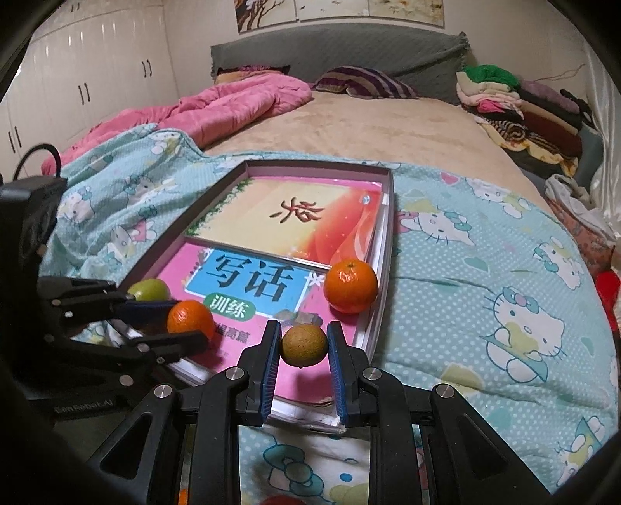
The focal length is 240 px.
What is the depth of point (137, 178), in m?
0.36
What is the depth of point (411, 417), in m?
0.06
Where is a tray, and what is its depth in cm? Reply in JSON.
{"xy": [390, 218], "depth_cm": 22.2}
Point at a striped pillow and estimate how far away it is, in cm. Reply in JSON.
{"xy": [365, 84], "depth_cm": 101.2}
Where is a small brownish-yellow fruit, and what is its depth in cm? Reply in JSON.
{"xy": [304, 345], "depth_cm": 10.7}
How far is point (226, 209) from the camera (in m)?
0.28
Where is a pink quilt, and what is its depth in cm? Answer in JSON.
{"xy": [233, 109], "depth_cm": 62.2}
